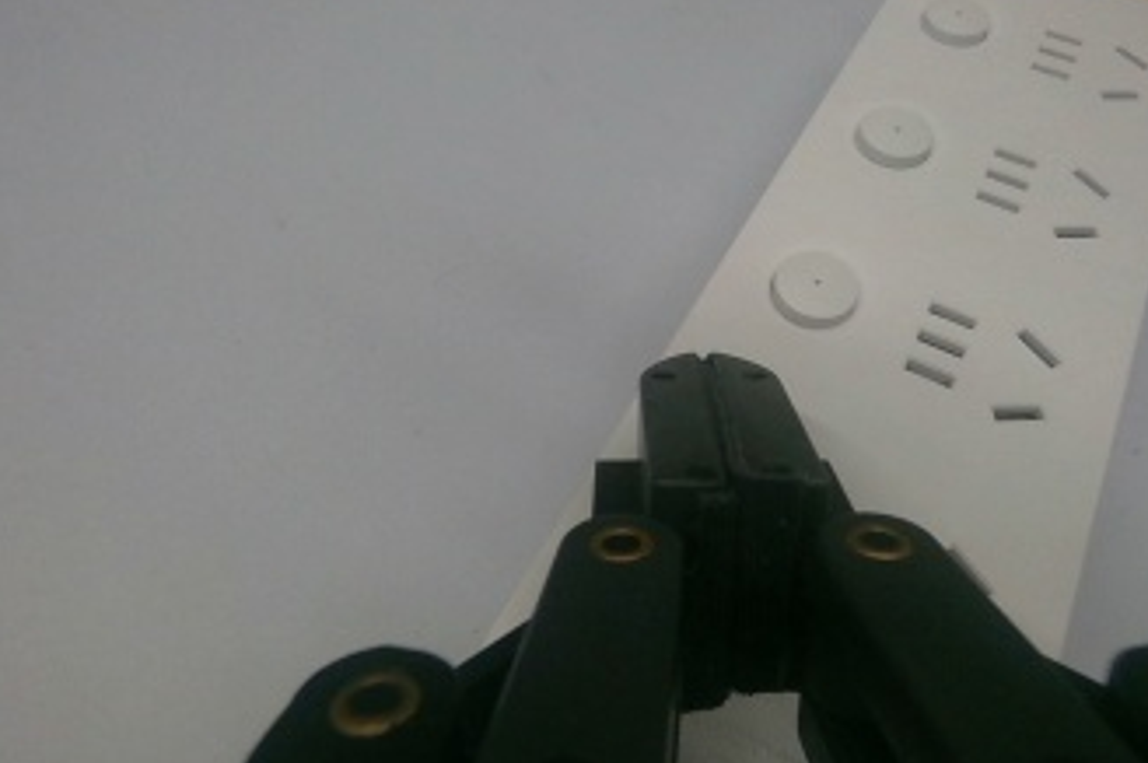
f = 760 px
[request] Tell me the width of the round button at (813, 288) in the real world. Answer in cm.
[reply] 1.5 cm
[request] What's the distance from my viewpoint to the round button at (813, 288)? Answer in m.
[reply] 0.131 m
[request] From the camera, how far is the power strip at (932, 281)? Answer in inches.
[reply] 5.3 in
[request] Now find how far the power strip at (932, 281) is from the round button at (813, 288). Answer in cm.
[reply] 2.2 cm
